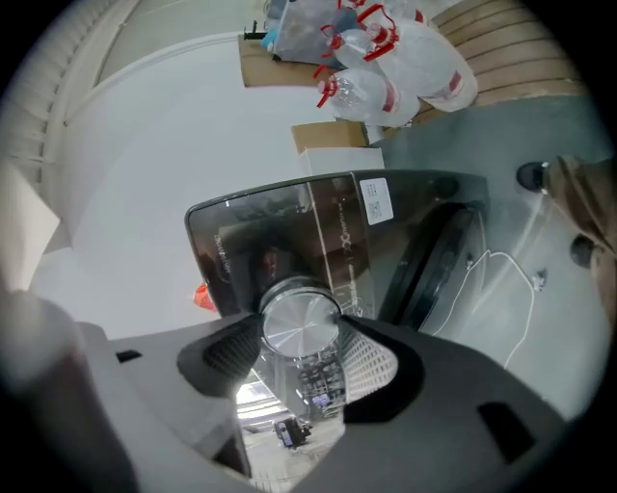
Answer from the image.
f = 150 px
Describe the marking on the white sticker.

A square, QR-style code

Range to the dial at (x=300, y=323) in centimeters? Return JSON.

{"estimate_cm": 10.5}

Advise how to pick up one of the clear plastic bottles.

Grip it gently to avoid crushing it.

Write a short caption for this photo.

Gripper reaching a round metallic knob

